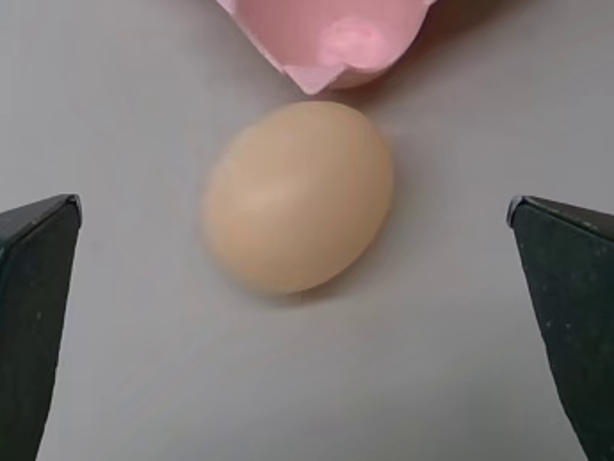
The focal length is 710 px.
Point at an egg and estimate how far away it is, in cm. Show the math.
Position in the image: (298, 198)
Edge pixels: (225, 269), (371, 123)
Apparent span = sqrt((371 - 225)^2 + (269 - 123)^2) = 206 px
True span ≈ 4.4 cm
Depth = focal length * true span / apparent span = 710 * 4.4 / 206 = 15.2 cm
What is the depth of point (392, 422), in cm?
12.8
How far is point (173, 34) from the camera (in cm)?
20.5
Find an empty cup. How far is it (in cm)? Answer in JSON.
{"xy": [346, 38], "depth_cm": 19.3}
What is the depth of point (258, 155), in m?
0.14
